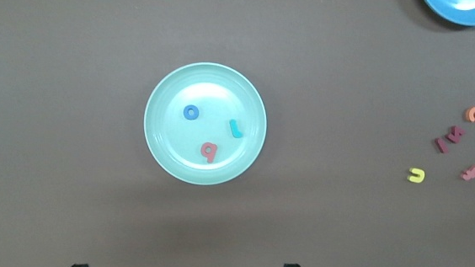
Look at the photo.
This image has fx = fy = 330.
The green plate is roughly 197 mm across.
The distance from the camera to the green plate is 548 mm.
